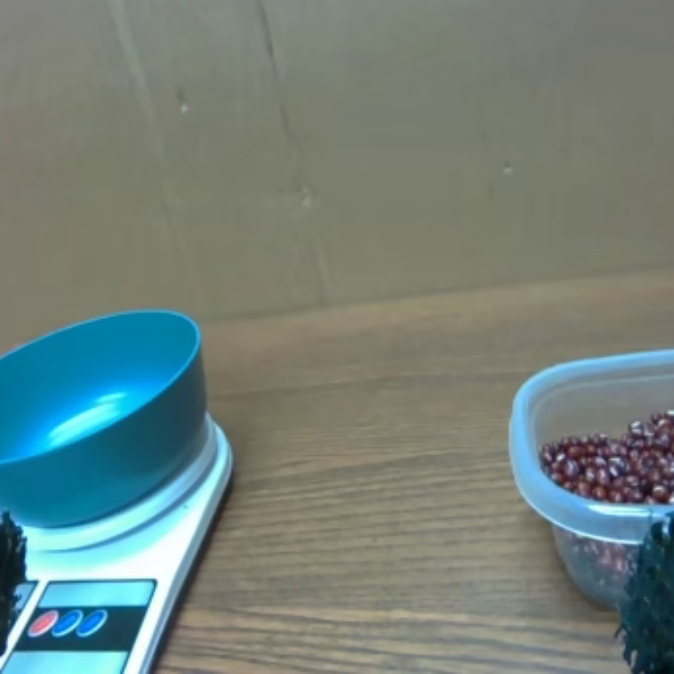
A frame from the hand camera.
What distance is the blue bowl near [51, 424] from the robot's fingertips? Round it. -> Around 40cm, I'd say.
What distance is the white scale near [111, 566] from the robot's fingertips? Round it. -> Around 29cm, I'd say.
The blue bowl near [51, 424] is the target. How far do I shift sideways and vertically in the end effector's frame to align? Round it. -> To center the blue bowl near [51, 424] on the tool axis, the gripper moves 20cm to the left and 18cm down.
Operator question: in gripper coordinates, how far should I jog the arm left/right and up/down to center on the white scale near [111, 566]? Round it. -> Move the gripper 12cm to the left and 19cm down.
